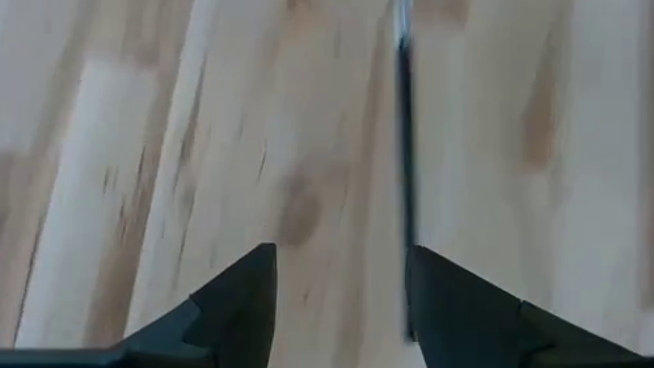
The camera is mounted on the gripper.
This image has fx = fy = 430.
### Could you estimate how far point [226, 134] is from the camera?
Somewhere near 192 mm.

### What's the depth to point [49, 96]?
Around 190 mm.

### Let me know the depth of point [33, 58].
I'd say 193 mm.

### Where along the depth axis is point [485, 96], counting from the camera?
203 mm from the camera.

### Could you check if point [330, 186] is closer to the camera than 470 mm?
yes

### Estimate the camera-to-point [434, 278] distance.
That's 89 mm.

